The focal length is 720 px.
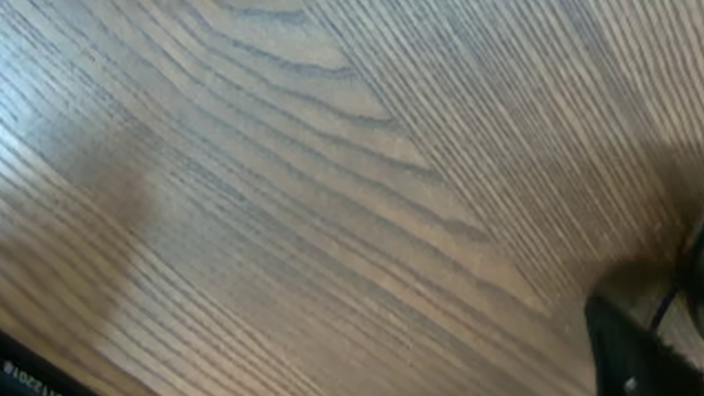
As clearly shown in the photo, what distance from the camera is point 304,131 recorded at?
304 millimetres

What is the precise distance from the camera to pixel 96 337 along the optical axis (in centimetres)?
34.3

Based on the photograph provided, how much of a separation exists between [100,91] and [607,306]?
0.846 ft

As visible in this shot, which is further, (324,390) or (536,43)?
(324,390)

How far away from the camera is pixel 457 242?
346mm

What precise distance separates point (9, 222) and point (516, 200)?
0.226 metres

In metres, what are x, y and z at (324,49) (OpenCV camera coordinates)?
(-0.011, -0.059, 0.287)

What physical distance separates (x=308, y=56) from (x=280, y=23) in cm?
1.8

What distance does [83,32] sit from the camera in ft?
0.880

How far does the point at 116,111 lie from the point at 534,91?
175mm

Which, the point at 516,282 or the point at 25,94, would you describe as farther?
the point at 516,282

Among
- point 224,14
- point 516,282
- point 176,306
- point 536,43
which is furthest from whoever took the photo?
point 516,282

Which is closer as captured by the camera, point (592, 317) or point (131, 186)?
point (131, 186)

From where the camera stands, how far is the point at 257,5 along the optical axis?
27.3cm

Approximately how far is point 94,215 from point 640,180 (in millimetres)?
252

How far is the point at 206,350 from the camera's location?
358 mm

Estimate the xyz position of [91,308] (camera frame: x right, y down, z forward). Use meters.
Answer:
(-0.122, 0.052, 0.333)

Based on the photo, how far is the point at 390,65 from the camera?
0.295 m

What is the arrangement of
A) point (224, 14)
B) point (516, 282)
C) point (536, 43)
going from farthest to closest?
1. point (516, 282)
2. point (536, 43)
3. point (224, 14)

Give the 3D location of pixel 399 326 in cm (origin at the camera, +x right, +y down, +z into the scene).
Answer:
(2.4, 6.6, 36.8)

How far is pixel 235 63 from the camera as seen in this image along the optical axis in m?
0.284

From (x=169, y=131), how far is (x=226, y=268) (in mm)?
74

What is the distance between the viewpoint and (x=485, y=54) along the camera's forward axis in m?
0.298
